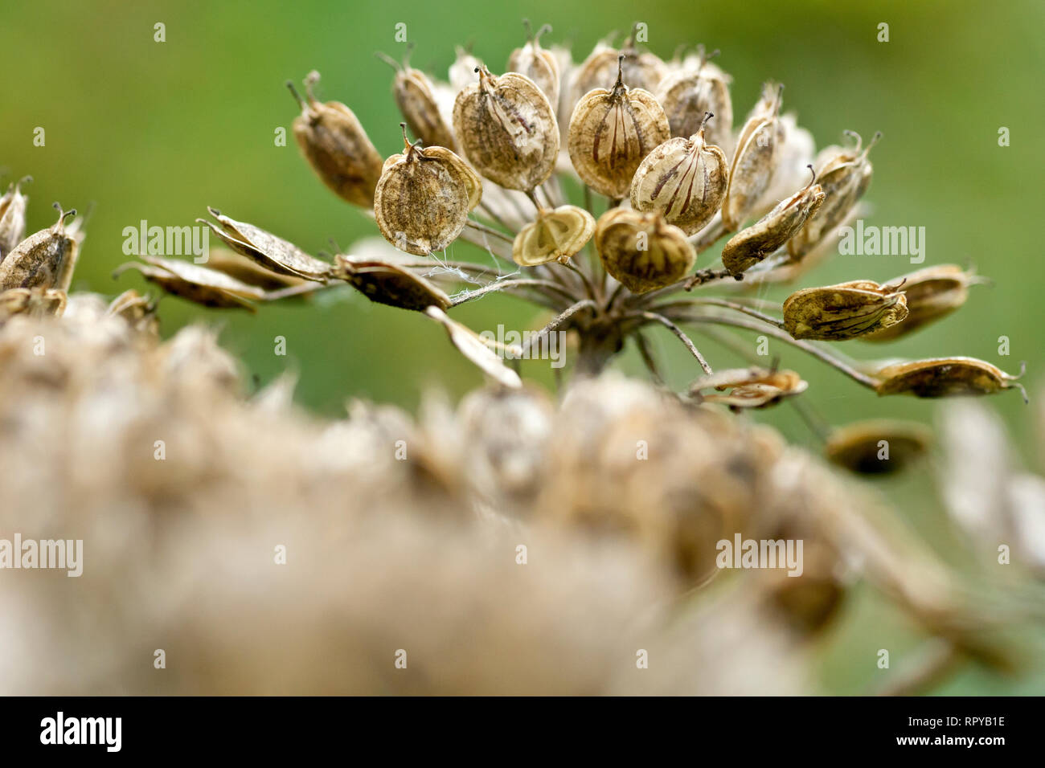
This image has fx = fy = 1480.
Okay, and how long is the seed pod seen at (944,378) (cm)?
1.1 cm
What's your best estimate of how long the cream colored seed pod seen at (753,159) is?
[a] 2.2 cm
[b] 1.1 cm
b
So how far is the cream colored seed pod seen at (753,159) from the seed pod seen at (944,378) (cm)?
2.1 cm
